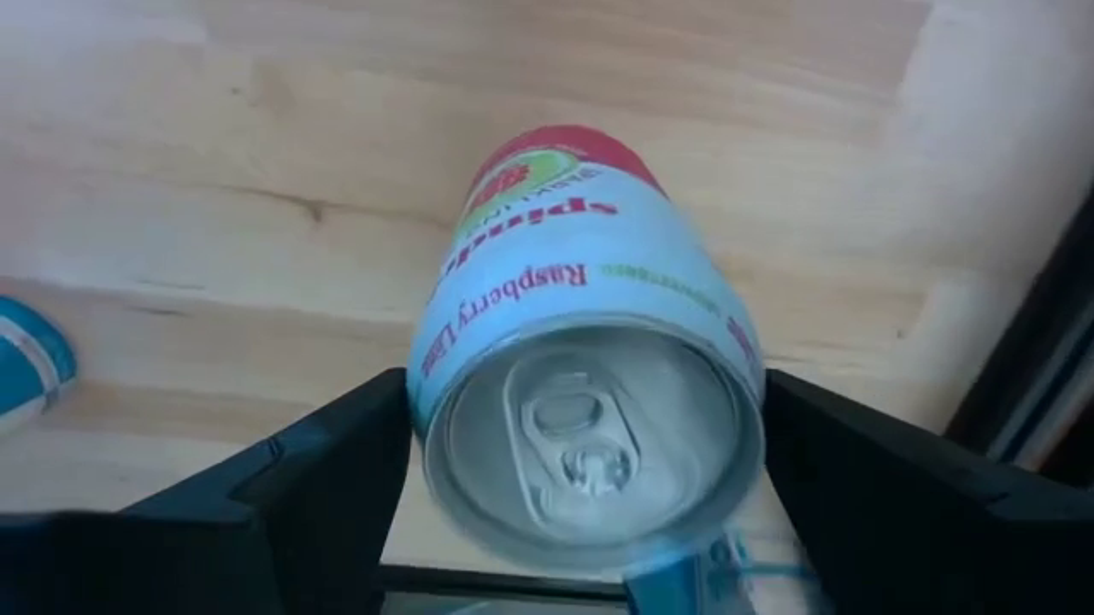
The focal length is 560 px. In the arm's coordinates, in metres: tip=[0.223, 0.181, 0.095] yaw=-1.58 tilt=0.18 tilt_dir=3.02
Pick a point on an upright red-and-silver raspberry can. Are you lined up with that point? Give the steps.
Upright red-and-silver raspberry can: pixel (585, 402)
Where the gripper would land: (597, 400)
Offset right in the image ≈ -0.004 m
Offset up in the image ≈ 0.010 m
Image right, in the arm's axes = (cos(yaw), sin(yaw)) = (cos(-1.58), sin(-1.58)) = (-0.009, -1.000)
Image up, in the arm's axes = (-sin(yaw), cos(yaw)) = (1.000, -0.009)
Move = offset right × image right + offset up × image up = -0.004 × (-0.009, -1.000) + 0.010 × (1.000, -0.009) = (0.010, 0.004) m
New position = tip + move = (0.223, 0.181) + (0.010, 0.004) = (0.233, 0.185) m
Distance to move = √(0.010² + 0.004²) = 0.011 m
Lined up (within 0.02 m)? 0.011 < 0.02, so yes
